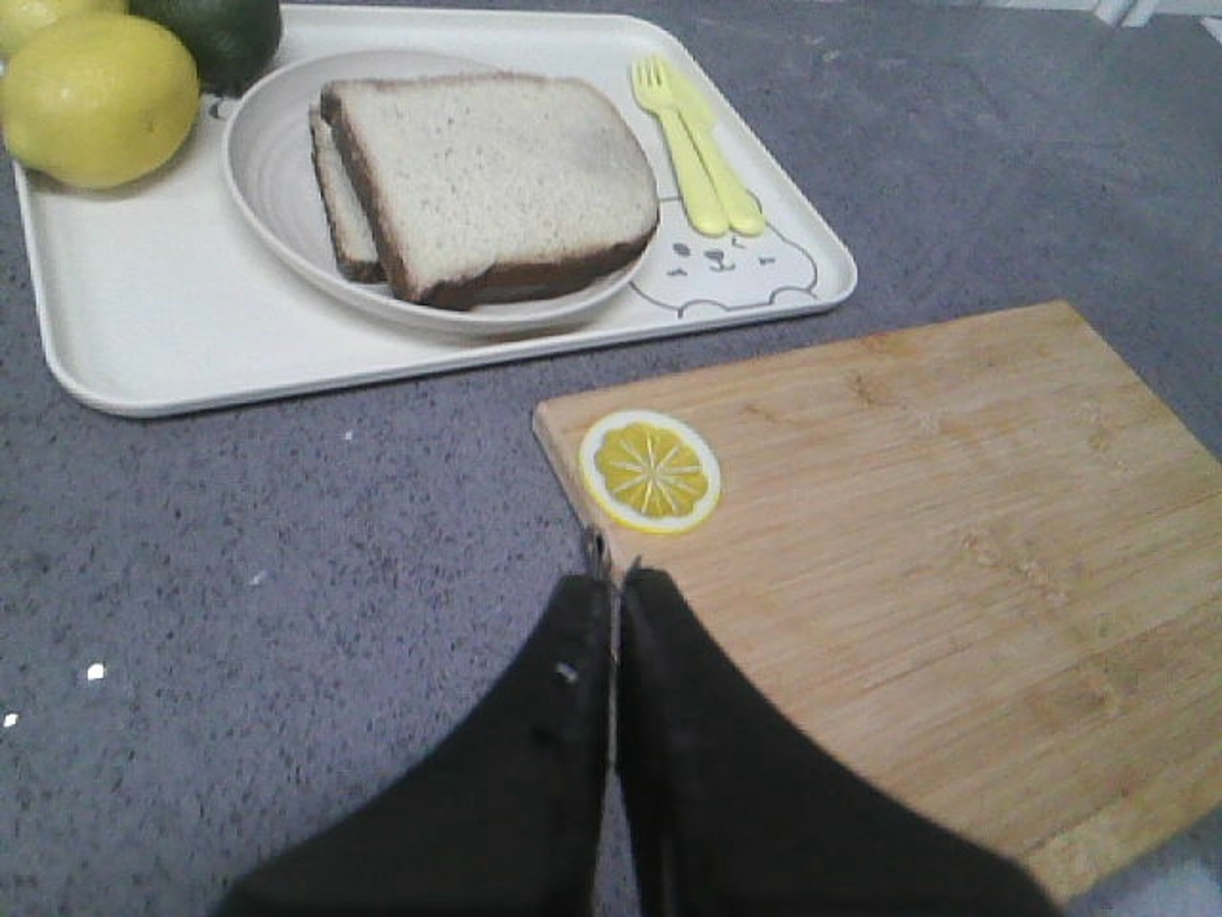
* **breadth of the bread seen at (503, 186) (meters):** 0.137
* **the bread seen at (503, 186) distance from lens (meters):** 0.407
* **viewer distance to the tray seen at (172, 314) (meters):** 0.373
